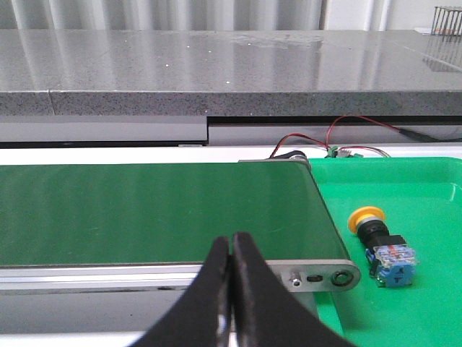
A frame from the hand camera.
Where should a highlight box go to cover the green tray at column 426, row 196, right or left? right
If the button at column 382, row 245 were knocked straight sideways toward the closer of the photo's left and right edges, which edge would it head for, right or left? right
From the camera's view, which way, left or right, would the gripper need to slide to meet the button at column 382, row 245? right
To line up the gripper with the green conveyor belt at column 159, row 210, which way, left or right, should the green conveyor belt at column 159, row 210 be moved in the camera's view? right
